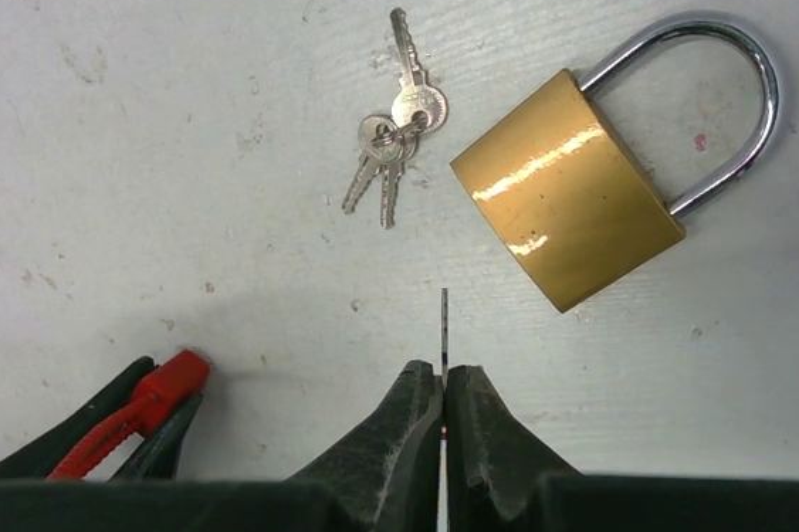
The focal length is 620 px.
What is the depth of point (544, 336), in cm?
24.0
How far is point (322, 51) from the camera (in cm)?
23.1
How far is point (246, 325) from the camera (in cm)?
29.0
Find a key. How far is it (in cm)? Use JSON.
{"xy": [420, 98], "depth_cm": 22.2}
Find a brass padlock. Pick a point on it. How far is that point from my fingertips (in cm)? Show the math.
Where the fingertips would meet: at (442, 371), depth ≈ 14.9 cm
Brass padlock: at (582, 222), depth ≈ 20.2 cm
Forward = object depth − fingertip depth = 20.2 − 14.9 = 5.3 cm
Right of the fingertips ≈ 4.5 cm
Down from the fingertips ≈ -4.2 cm
Straight-line distance = √(forward² + right² + down²) = √(5.3² + 4.5² + (-4.2)²) = 8.1 cm
